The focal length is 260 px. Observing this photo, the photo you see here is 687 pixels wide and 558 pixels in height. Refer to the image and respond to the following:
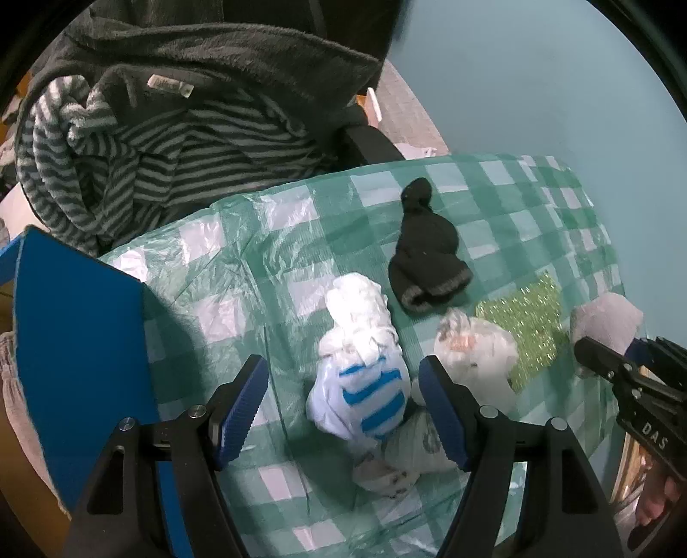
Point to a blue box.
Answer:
(73, 344)

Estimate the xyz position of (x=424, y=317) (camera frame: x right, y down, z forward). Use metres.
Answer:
(0.057, 0.019, 0.177)

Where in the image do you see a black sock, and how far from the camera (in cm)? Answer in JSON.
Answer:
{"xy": [425, 262], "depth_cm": 14.4}

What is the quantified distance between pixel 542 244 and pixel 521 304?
0.086 metres

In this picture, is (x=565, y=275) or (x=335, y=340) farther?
(x=565, y=275)

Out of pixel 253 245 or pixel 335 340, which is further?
pixel 253 245

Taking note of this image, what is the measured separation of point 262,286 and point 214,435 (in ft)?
0.371

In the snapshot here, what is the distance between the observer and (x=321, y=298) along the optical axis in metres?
0.170

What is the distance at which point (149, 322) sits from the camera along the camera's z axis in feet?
0.495

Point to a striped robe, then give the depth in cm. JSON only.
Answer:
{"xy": [150, 142], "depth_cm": 24.6}

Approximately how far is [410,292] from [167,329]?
0.535ft

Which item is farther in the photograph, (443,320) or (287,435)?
(443,320)

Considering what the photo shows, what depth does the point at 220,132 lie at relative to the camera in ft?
0.910

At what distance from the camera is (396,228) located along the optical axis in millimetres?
187

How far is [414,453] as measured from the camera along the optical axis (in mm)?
119

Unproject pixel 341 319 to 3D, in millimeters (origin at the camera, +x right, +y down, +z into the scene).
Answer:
(0, 15, 133)

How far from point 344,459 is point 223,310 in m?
0.127

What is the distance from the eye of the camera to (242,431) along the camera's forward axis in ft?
0.253

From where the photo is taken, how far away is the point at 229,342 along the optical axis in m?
0.156

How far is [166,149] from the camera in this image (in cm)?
26.0
